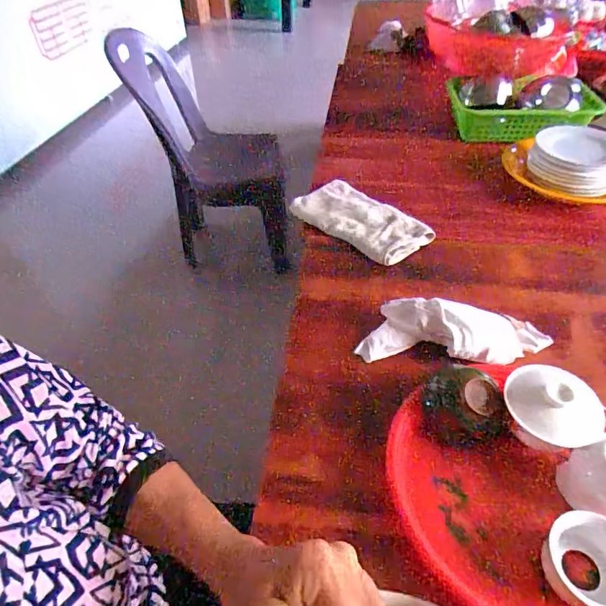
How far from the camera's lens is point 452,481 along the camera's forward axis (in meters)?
0.433

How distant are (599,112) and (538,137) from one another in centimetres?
19.2

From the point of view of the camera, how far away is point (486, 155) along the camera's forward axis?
3.083ft

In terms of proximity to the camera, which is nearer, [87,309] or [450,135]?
[450,135]

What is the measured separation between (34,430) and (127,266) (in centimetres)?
214.8

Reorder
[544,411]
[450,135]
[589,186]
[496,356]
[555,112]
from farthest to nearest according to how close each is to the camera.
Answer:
1. [450,135]
2. [555,112]
3. [589,186]
4. [496,356]
5. [544,411]

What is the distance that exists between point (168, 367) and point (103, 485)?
203.0 cm

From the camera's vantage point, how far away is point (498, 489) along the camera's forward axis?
1.402 feet

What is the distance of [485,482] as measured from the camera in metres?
0.431

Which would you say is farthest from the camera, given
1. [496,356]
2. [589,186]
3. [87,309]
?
[87,309]

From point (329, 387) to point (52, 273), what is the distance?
6.766 ft

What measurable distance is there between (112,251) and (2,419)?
2162mm

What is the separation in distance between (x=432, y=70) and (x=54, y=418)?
1141 mm

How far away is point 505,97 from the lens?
972 mm

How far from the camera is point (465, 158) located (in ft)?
3.145

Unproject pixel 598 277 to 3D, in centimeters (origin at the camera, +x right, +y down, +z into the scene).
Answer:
(44.0, -3.8, 64.4)

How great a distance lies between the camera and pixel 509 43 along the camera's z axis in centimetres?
94.3

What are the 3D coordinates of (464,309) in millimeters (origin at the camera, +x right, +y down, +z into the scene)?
(202, 8, 540)

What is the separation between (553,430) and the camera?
40.7cm

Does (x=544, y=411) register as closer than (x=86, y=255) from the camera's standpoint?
Yes

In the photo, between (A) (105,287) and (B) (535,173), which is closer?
(B) (535,173)

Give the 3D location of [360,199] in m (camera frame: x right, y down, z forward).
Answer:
(0.106, -0.193, 0.801)

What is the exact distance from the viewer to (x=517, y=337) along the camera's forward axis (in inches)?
21.40
